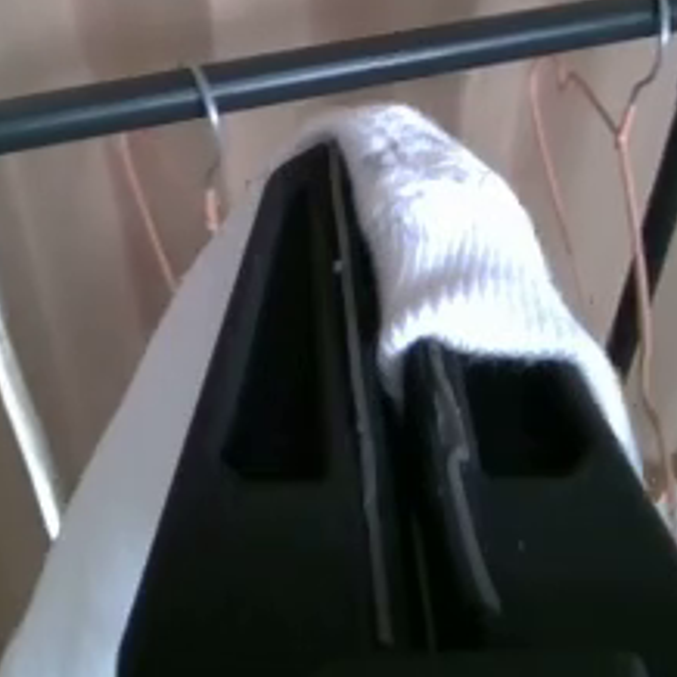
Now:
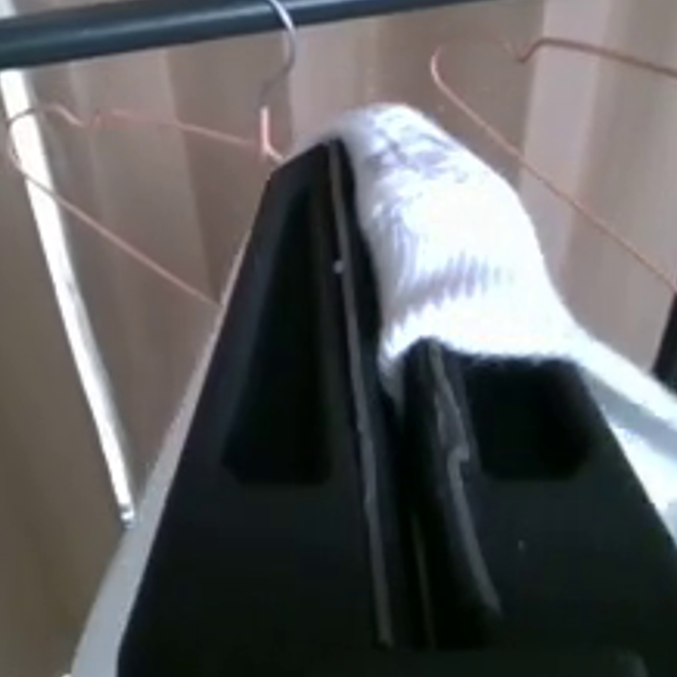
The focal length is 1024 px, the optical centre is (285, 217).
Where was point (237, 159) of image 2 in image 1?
[167, 202]
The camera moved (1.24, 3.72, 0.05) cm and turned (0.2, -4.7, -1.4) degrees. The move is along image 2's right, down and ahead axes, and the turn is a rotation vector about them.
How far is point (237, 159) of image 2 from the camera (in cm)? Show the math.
Same point in image 1: (167, 202)
Lens distortion: small
With the camera's turn undone = (167, 202) rotated by (-0.2, 4.7, 1.4) degrees = (252, 204)
Parallax in y = 204 − 159 = 45 px
Pixels from centre = 204 − 217 = -13 px
Depth = (focal length × move down − pixels from centre × move ahead) ÷ parallax = (1024 × 3.72 − (-13) × 0.05) ÷ 45 = (3809.28 − (-0.65)) ÷ 45 = 3809.93 ÷ 45 = 84.7 cm
